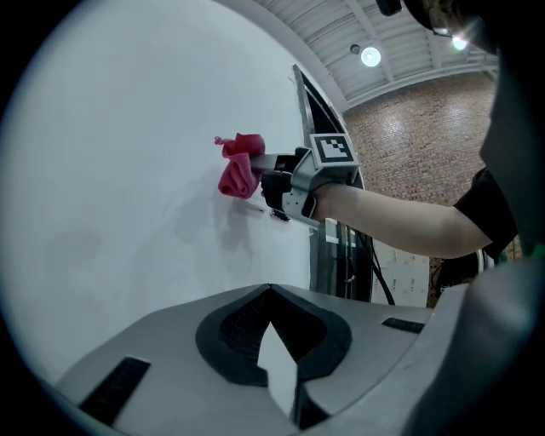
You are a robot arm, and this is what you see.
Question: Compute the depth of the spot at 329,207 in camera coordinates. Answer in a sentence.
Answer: The range from the camera to the spot at 329,207 is 19.1 cm.

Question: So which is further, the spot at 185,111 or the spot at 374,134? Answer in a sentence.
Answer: Between the spot at 374,134 and the spot at 185,111, the one that lies farther from the camera is the spot at 374,134.

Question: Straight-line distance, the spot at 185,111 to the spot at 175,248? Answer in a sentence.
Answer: Between the spot at 185,111 and the spot at 175,248, the distance is 29.9 cm.

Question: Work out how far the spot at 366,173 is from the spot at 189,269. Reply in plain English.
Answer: Straight-line distance, the spot at 366,173 to the spot at 189,269: 327.4 cm.

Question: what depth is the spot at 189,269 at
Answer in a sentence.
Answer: Along the camera's viewing axis, the spot at 189,269 is 19.1 cm out.

